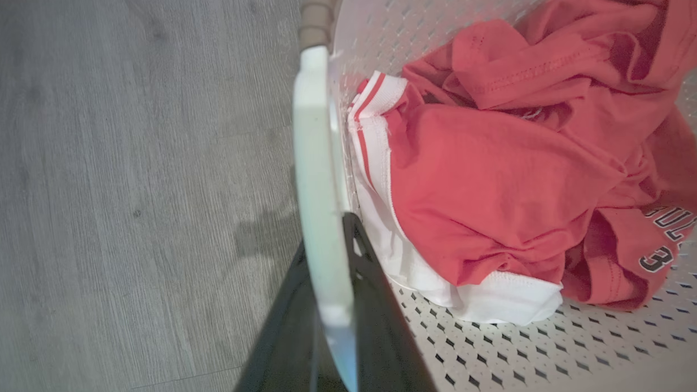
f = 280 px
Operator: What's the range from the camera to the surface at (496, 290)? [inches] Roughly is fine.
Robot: Roughly 7 inches.
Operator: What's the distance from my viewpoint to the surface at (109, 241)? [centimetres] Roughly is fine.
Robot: Roughly 36 centimetres.
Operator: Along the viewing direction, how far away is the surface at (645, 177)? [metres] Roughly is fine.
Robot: Depth: 0.19 metres.
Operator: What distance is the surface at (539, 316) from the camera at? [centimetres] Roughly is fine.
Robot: Somewhere near 19 centimetres.
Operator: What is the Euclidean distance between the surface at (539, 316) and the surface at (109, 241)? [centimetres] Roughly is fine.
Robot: That's roughly 48 centimetres.
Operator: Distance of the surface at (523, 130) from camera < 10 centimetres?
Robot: no
